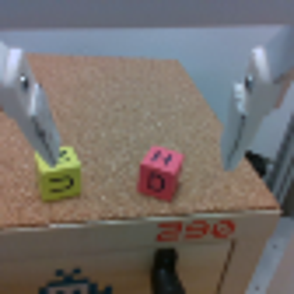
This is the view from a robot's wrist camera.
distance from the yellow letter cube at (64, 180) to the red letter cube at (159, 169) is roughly 8.5 centimeters
